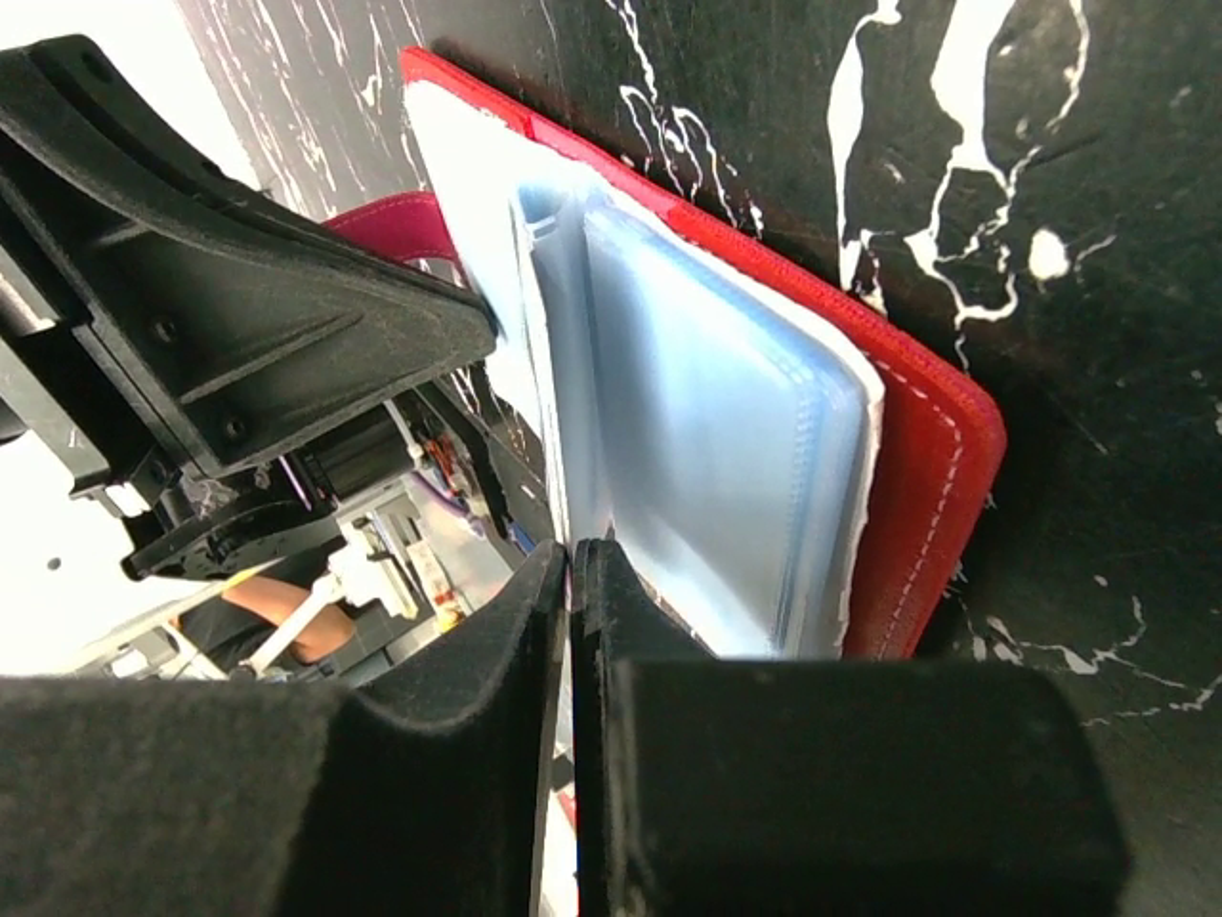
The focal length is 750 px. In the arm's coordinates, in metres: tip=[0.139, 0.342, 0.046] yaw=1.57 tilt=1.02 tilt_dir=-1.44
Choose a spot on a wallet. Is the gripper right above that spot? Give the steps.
Wallet: at (898, 405)
Going straight down, the gripper lands at: (649, 507)
Offset right in the image: about 0.033 m
Offset up in the image: about 0.066 m
Image right, in the arm's axes = (cos(yaw), sin(yaw)) = (cos(1.57), sin(1.57)) = (0.001, 1.000)
Image up, in the arm's axes = (-sin(yaw), cos(yaw)) = (-1.000, 0.001)
Move = offset right * image right + offset up * image up = 0.033 * (0.001, 1.000) + 0.066 * (-1.000, 0.001) = (-0.066, 0.033) m
New position = tip + move = (0.139, 0.342) + (-0.066, 0.033) = (0.073, 0.375) m
Length of the move = sqrt((-0.066)^2 + 0.033^2) = 0.074 m
Lined up (within 0.02 m)? 0.074 >= 0.02, so no
